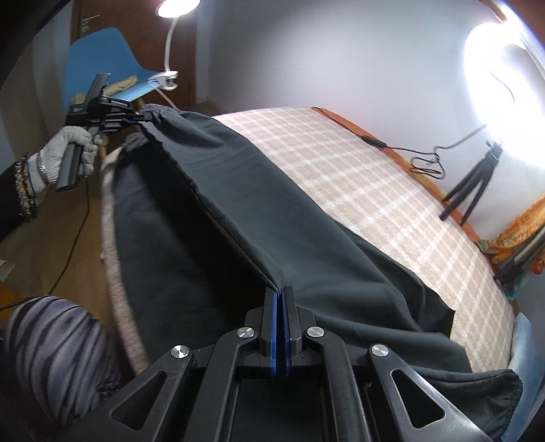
how much further back is the spot at x=318, y=82 compared to the spot at x=256, y=133 Around 15.5 cm.
Give me the direct distance from the spot at x=318, y=82 to the spot at x=374, y=151. Around 30.9 cm.
Estimate the distance that separates the spot at x=246, y=345 and the spot at x=256, y=133. Around 37.4 cm.
What is the distance between the camera and the spot at x=333, y=157? Around 37.7 cm.
Compute the depth of the spot at x=246, y=345 in camera coordinates. Around 7.1 cm.
Please estimate how far the spot at x=422, y=215 lies from the spot at x=357, y=208. Around 14.9 cm.
